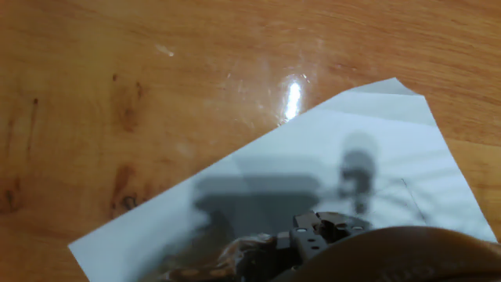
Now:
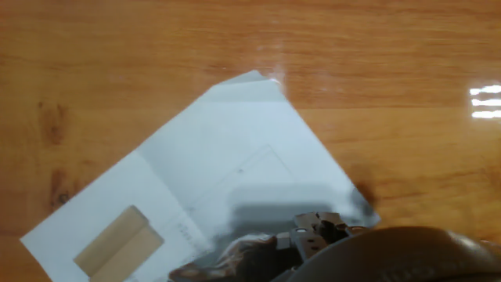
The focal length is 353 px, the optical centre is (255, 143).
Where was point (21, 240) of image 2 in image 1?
[69, 246]
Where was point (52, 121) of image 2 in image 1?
[127, 102]
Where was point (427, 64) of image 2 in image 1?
out of view
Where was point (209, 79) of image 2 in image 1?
[333, 80]
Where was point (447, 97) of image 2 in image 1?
out of view
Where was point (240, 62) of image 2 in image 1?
[376, 65]
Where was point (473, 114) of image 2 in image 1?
out of view
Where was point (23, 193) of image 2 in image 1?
[78, 186]
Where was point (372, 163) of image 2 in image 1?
out of view
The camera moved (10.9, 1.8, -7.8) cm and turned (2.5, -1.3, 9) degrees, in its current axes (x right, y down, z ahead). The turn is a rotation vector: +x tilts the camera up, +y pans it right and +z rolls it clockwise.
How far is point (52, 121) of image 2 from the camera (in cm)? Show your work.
In image 1: (127, 102)
Lens distortion: small
With the camera's turn undone = (127, 102) rotated by (-2.5, 1.3, -9) degrees = (133, 137)
Disparity in x = 133 − 52 = 81 px
Pixels from centre = 133 − 255 = -122 px
Depth = (focal length × move right − pixels from centre × move ahead) ÷ disparity = (353 × 10.9 − (-122) × (-7.8)) ÷ 81 = (3847.7 − 951.6) ÷ 81 = 2896.1 ÷ 81 = 35.8 cm
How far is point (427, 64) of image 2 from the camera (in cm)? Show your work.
In image 1: out of view, so can't triangulate
Depth by eye ≈ 36.5 cm
